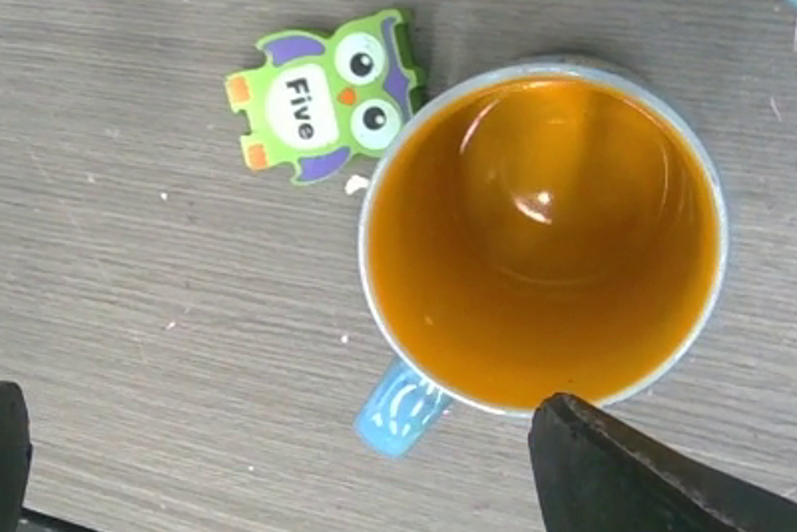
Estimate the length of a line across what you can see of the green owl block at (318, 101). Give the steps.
True size ≈ 6.5 cm
Endpoints: (248, 120), (421, 74)
Size in the image = √((421 - 248)² + (120 - 74)²) = 179 px
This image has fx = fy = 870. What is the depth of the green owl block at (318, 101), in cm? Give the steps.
Depth = focal length × true size / size in the image = 870 × 6.5 / 179 = 31.6 cm
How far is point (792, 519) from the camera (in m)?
0.089
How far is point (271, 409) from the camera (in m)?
0.372
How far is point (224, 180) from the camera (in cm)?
34.8
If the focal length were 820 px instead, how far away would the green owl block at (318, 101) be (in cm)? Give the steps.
Depth = focal length × true size / size in the image = 820 × 6.5 / 179 = 29.8 cm
